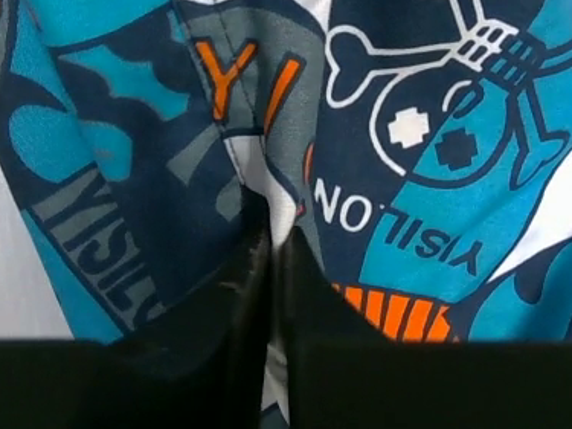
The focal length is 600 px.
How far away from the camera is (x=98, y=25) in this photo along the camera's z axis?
0.133 m

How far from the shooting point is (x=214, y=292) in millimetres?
99

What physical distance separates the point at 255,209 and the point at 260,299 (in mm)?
46

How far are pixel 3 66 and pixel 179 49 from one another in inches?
1.58

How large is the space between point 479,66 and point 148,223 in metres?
0.099

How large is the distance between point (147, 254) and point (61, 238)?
22 mm

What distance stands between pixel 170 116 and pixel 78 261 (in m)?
0.045

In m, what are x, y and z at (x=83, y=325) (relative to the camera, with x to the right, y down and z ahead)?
(-0.055, 0.030, 0.163)

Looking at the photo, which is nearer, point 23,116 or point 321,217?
point 23,116

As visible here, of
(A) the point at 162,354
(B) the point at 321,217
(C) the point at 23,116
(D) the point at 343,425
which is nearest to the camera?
(D) the point at 343,425

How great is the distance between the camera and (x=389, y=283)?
0.187 m

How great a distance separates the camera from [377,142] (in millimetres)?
166

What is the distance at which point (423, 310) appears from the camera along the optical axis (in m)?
0.195

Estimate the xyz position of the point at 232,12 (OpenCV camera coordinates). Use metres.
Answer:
(-0.013, -0.049, 0.140)

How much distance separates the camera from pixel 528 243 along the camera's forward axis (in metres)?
0.192

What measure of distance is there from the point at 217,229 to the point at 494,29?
3.60 inches

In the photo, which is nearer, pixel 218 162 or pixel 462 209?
pixel 218 162

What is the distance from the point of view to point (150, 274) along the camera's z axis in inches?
6.16

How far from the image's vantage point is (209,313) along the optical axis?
0.293ft

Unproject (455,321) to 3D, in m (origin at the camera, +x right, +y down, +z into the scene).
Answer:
(0.057, 0.036, 0.199)

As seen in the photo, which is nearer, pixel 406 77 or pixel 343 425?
pixel 343 425

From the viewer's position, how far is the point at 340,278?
7.06 inches

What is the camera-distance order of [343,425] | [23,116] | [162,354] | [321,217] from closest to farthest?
[343,425] → [162,354] → [23,116] → [321,217]
